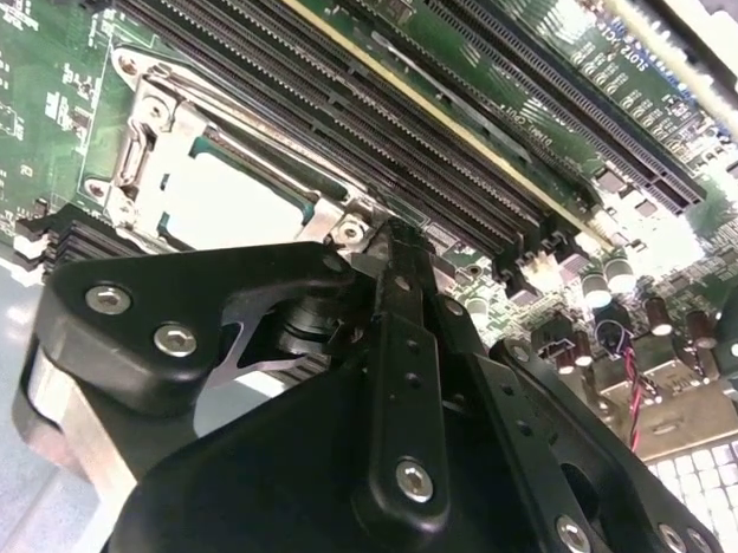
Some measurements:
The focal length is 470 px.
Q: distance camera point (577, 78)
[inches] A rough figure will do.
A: About 4 inches
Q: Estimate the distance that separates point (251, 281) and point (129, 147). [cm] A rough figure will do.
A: About 9 centimeters
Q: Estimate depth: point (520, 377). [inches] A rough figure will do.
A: About 4 inches
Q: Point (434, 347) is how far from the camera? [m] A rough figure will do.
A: About 0.09 meters
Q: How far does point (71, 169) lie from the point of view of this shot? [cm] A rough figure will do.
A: About 17 centimeters
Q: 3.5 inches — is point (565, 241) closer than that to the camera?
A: No
